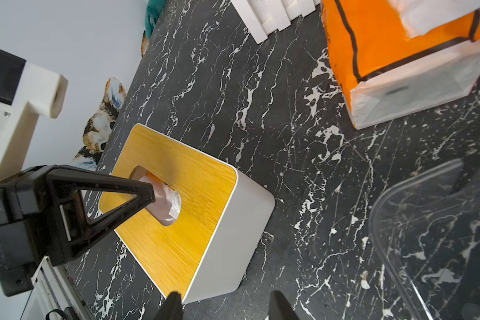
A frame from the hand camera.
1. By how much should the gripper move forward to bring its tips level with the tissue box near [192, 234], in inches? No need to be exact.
4
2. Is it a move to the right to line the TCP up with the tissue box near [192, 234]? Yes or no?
no
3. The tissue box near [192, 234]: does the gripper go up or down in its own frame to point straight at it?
down
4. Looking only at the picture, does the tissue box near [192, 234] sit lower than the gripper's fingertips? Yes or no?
no
